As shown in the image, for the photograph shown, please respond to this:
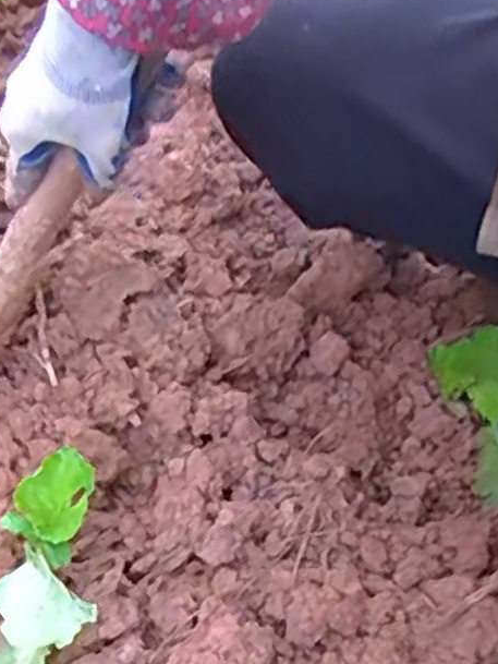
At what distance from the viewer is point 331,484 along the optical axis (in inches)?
23.61

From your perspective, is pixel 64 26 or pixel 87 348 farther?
pixel 87 348

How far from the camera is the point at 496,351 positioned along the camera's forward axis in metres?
0.597

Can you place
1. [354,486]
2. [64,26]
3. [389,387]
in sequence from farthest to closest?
[389,387] → [354,486] → [64,26]

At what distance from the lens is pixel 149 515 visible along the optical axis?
0.588m

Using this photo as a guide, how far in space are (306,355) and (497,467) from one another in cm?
16.5

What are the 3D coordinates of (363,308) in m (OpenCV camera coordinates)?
(0.091, -0.016, 0.734)

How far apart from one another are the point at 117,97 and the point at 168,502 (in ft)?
0.836

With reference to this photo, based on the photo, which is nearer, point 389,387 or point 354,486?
point 354,486

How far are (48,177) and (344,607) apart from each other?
12.57 inches

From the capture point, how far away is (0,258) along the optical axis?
1.851ft

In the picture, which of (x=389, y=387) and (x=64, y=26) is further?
(x=389, y=387)

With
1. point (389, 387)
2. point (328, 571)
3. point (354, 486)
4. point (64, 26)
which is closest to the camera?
point (64, 26)

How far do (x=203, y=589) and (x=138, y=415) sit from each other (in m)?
0.133

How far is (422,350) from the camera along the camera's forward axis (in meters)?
0.717

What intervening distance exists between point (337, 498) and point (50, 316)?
0.825ft

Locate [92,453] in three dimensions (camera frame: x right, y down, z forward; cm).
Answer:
(-10.5, 8.1, 56.2)

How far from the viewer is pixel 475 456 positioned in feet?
2.145

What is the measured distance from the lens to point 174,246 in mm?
752

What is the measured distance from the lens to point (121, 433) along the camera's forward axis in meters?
0.611

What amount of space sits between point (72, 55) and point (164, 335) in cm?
22.9

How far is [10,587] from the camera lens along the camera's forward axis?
46.2 centimetres

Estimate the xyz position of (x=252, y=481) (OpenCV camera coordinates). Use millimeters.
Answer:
(3, 105, 594)
